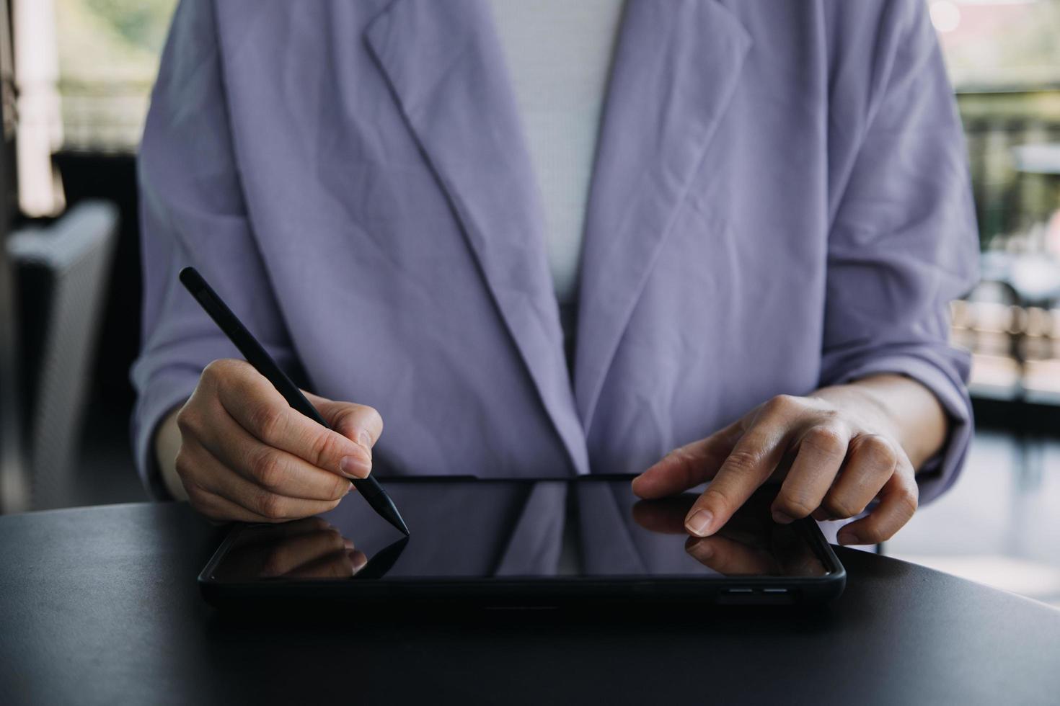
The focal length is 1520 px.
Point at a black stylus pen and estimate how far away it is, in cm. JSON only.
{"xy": [280, 381], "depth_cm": 63.9}
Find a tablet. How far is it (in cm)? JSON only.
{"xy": [521, 550], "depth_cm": 58.7}
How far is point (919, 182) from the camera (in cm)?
81.4
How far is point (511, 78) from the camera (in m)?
0.81
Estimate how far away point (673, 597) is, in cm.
54.3
